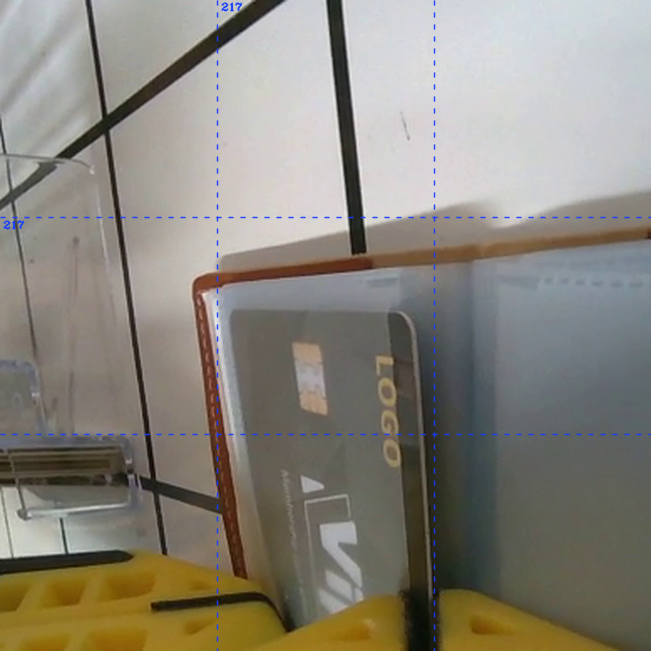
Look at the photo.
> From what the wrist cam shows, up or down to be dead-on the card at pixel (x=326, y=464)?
up
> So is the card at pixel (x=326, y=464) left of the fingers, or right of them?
left
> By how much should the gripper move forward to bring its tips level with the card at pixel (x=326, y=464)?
~0.024 m
